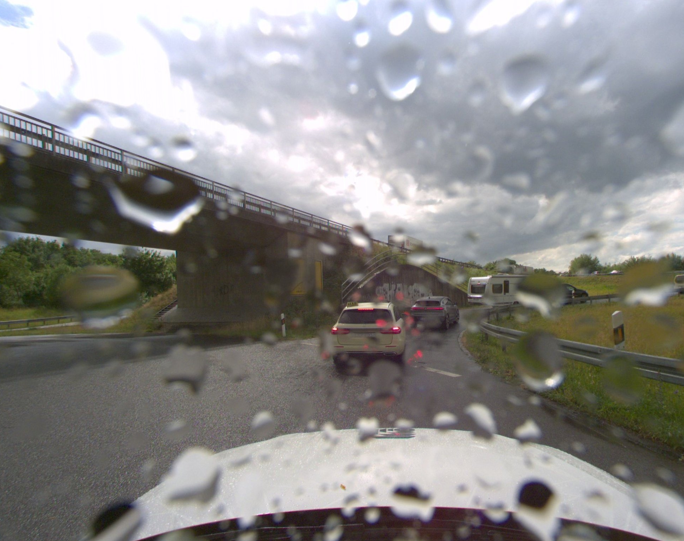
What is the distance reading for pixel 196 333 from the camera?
857 inches

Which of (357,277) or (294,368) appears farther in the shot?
(357,277)

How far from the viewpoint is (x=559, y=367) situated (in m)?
6.82

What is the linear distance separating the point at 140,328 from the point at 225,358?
68.3ft

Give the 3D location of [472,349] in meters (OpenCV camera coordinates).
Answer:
(3.75, 2.20, 9.24)

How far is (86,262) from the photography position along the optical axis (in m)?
73.7

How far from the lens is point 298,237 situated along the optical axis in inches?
987

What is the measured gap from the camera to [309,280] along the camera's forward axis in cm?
1854

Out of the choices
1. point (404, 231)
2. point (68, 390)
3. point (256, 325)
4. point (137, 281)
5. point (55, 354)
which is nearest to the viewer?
point (68, 390)

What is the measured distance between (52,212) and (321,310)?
12.9 meters

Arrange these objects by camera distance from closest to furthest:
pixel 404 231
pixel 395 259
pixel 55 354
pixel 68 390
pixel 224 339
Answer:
pixel 68 390 → pixel 55 354 → pixel 224 339 → pixel 395 259 → pixel 404 231

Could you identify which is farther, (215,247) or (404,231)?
(404,231)

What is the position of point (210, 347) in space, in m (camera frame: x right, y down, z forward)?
(-4.44, 2.67, 12.26)

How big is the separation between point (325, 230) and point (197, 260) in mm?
10216

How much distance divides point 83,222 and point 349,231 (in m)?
18.6

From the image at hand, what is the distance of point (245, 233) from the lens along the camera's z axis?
875 inches

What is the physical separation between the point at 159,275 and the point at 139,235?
189 feet

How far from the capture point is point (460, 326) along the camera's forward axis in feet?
52.2

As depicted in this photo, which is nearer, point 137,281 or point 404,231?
point 404,231

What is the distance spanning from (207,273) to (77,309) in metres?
44.9

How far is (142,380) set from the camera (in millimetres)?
7114

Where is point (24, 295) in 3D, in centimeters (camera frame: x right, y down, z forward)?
(-4526, 394, 5538)

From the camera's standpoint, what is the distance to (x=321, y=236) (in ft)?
88.2
